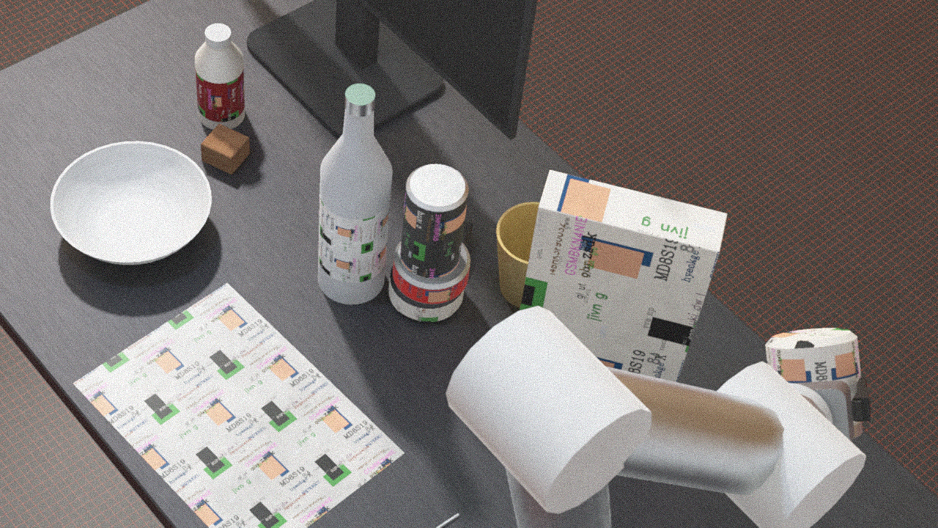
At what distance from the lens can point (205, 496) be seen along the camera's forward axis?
1720 millimetres

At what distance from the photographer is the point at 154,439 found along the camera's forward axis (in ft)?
5.764

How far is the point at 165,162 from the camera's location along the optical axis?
195.3cm

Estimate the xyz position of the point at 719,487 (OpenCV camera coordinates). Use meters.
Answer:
(0.190, 0.169, 1.266)

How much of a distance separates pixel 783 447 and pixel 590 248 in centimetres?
42.1

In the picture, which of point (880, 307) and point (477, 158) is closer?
point (477, 158)

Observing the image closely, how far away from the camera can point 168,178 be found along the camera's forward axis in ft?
6.412

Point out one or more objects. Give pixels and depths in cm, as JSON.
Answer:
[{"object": "box", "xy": [623, 270], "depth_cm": 166.5}, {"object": "bottle", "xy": [220, 79], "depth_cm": 196.5}]

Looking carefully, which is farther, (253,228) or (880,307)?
(880,307)

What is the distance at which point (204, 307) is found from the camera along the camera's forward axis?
1.868m

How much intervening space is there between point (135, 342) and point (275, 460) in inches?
8.50

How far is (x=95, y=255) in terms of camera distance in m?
1.842

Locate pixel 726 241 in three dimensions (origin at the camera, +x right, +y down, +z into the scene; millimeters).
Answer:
(441, -38, 2862)

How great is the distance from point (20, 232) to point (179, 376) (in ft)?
0.897

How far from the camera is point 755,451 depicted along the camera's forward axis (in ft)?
4.128

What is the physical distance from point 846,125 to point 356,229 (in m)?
1.528

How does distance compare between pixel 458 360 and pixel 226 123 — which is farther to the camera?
pixel 226 123

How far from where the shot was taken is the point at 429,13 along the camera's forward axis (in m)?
1.890
